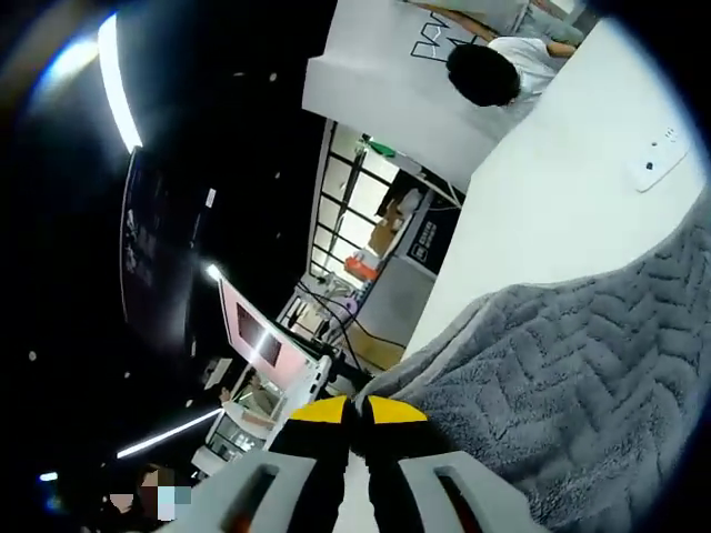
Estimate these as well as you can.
further back: the point at 256,313 or the point at 364,229:
The point at 364,229.
more remote of the point at 186,426 and the point at 206,432:
The point at 206,432.
distance camera to the point at 398,241:
1.9 m.
viewer distance to the point at 416,116:
1.8 m.
est. distance the point at 364,229 to the point at 206,432:
6.6 m.
the point at 428,207 depth from viewpoint:
2.1 m.
